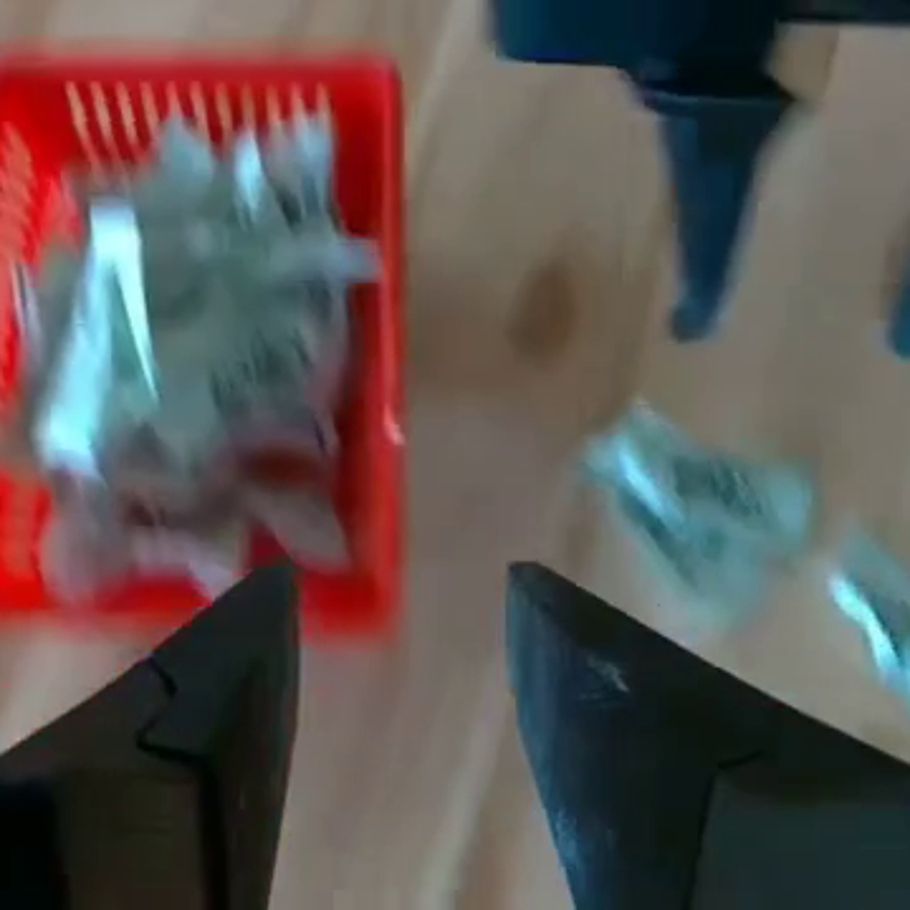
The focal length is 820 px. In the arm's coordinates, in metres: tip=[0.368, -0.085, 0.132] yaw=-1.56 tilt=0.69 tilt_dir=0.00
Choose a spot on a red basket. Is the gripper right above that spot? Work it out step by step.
Red basket: at (72, 115)
Where the gripper would land: (372, 682)
Gap right in the picture ≈ -0.086 m
Gap up in the picture ≈ 0.153 m
Picture right, in the arm's axes = (cos(yaw), sin(yaw)) = (cos(-1.56), sin(-1.56)) = (0.011, -1.000)
Picture up, in the arm's axes = (-sin(yaw), cos(yaw)) = (1.000, 0.011)
Move = gap right * picture right + gap up * picture up = -0.086 * (0.011, -1.000) + 0.153 * (1.000, 0.011) = (0.152, 0.088) m
Target = tip + move = (0.368, -0.085) + (0.152, 0.088) = (0.520, 0.003) m
Distance to move = sqrt(0.152^2 + 0.088^2) = 0.176 m
Lined up (within 0.02 m)? 0.176 >= 0.02, so no
